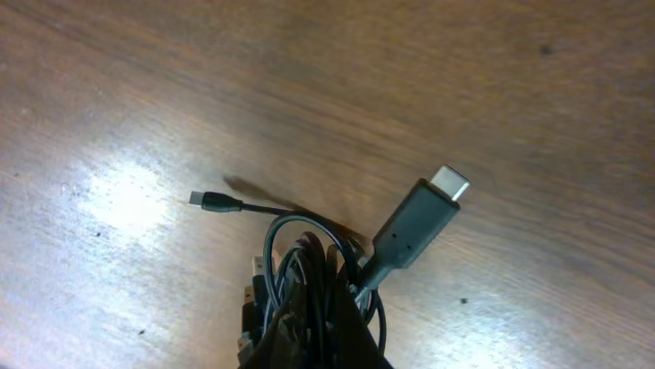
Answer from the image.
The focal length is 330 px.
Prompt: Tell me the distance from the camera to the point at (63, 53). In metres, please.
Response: ~0.190 metres

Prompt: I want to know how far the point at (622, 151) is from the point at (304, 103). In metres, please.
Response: ~0.148 metres

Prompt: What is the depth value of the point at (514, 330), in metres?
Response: ~0.182 metres

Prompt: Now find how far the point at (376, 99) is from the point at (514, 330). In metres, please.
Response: ~0.147 metres

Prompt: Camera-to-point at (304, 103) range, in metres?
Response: ~0.170 metres

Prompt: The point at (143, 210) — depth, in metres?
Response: ~0.211 metres

